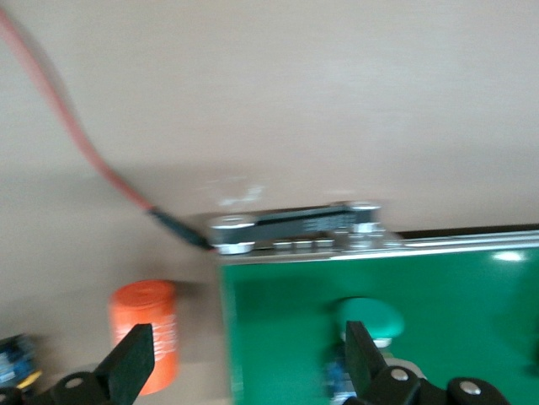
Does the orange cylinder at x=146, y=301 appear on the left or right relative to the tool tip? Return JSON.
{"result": "left"}
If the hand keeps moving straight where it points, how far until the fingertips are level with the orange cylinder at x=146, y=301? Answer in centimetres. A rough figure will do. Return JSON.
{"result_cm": 9}
